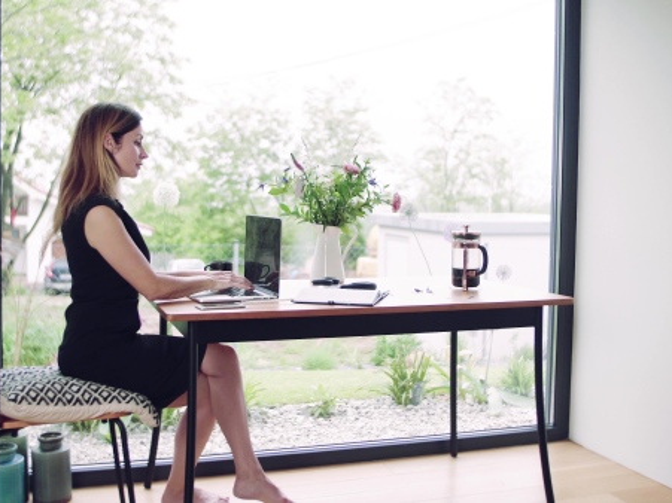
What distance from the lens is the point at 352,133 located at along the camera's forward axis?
10.7ft

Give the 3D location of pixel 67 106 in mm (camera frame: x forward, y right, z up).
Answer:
(2890, -971, 526)

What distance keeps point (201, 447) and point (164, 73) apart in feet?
4.53

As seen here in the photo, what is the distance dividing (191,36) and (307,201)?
2.54ft

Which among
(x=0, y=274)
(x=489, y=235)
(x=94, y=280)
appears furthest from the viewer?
(x=489, y=235)

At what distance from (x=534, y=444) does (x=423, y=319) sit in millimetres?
1291

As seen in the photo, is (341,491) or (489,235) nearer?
(341,491)

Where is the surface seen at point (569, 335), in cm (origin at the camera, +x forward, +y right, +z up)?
(359, 103, -37)

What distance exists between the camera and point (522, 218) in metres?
3.55

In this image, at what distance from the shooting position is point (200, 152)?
305cm

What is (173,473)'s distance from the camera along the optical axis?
8.05 ft

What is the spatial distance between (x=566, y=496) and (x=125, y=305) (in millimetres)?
1731

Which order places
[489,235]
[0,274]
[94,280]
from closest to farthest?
[94,280] → [0,274] → [489,235]

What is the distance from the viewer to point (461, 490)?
2993 millimetres

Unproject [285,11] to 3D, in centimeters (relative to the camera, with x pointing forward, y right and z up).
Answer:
(315, -20, 94)

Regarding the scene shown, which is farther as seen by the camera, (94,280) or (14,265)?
(14,265)

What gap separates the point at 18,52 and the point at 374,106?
1.37 meters

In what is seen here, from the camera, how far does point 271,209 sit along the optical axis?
316 cm

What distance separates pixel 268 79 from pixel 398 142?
1.97ft

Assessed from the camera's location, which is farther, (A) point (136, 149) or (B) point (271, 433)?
(B) point (271, 433)

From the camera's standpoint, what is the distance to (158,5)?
297cm

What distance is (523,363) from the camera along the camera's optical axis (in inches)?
140

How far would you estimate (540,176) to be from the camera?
3568 millimetres
